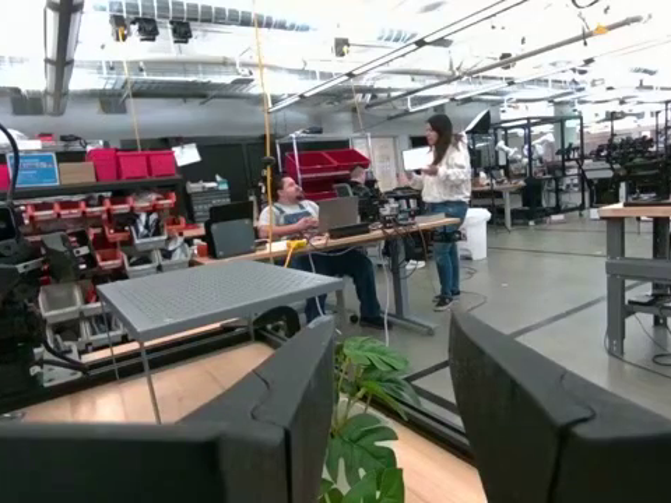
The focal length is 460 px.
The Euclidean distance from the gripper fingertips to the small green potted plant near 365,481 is 10 in.
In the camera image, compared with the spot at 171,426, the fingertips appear higher.
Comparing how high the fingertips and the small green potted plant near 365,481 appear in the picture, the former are higher.
